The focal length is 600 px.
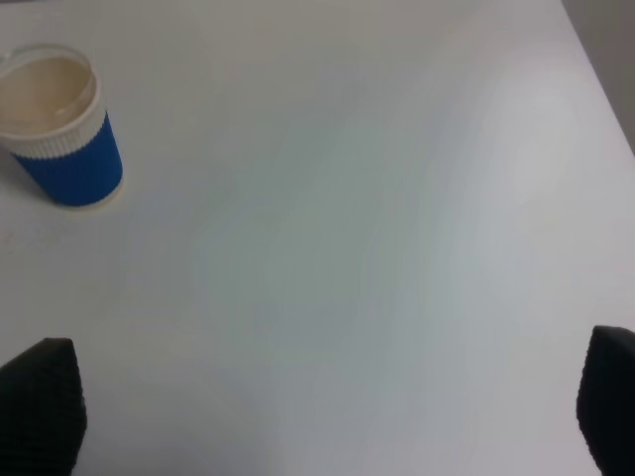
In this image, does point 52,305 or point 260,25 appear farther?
point 260,25

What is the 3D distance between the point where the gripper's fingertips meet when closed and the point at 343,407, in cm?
24.4

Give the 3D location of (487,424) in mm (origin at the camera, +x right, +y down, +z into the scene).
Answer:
(99, 106, 347)

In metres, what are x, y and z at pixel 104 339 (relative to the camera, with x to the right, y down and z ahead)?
(-0.134, 0.062, 0.382)

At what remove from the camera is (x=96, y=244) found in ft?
1.390

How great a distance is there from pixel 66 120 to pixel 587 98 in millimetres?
402

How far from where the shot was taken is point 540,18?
563 mm

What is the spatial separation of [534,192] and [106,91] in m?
0.358

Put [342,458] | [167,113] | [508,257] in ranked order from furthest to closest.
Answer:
[167,113], [508,257], [342,458]

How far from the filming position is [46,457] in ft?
0.340

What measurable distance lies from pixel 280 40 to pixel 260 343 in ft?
0.995

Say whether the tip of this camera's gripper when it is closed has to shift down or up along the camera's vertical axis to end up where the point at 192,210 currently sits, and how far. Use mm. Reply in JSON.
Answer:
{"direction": "up", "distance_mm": 53}

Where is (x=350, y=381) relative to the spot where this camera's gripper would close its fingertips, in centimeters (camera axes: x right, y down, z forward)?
(1.7, 5.4, 24.4)

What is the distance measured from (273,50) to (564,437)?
39.2 cm

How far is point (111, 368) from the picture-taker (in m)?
0.371

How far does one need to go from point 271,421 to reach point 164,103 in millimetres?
288

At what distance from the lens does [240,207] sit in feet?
1.446

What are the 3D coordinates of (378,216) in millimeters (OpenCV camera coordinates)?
(46, -18, 435)

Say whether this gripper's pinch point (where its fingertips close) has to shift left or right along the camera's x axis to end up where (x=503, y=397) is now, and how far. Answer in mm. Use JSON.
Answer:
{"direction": "right", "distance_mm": 107}

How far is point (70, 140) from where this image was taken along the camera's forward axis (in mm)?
377

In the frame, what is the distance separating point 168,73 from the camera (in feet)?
1.726

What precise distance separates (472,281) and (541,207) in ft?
0.277

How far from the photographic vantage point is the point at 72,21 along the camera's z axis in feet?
1.872

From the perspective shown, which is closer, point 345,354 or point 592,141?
point 345,354

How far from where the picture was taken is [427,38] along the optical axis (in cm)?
54.9

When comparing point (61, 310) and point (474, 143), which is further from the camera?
point (474, 143)

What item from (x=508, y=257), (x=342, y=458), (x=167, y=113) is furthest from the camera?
(x=167, y=113)
